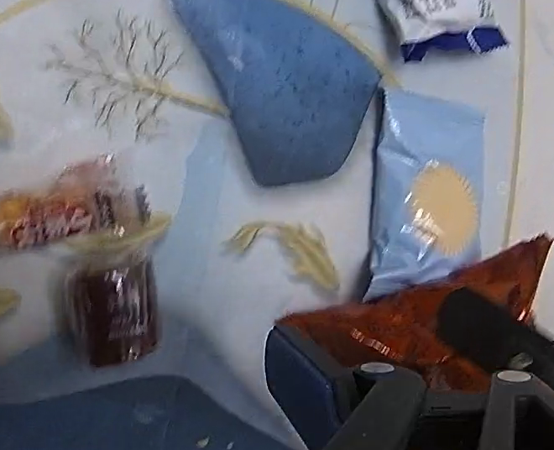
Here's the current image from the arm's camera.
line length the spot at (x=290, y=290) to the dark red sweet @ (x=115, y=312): 3.0 inches
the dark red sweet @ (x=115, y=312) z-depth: 7.1 inches
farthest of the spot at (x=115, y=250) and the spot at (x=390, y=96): The spot at (x=390, y=96)
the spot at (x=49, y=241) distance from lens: 7.8 inches
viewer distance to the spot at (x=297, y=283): 9.4 inches
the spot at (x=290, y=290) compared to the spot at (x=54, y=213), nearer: The spot at (x=54, y=213)
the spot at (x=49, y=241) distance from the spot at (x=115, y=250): 0.9 inches
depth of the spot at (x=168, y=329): 8.5 inches
